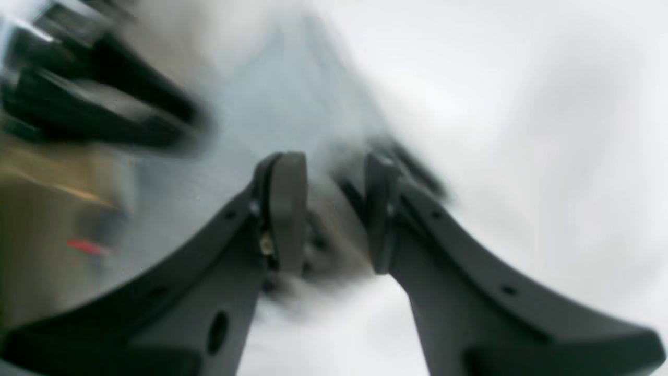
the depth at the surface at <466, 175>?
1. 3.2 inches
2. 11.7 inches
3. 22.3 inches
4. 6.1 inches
4. 6.1 inches
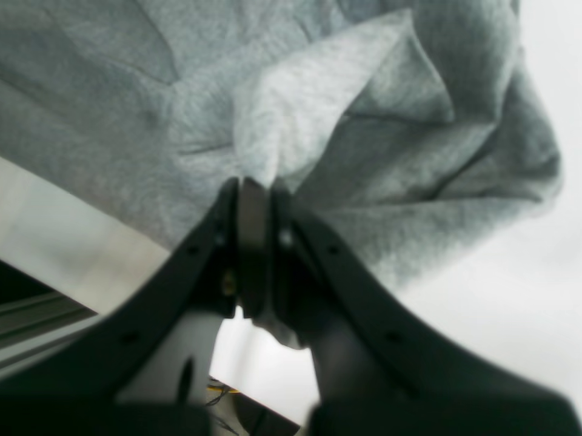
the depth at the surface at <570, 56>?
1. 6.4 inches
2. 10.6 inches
1. 6.4 inches
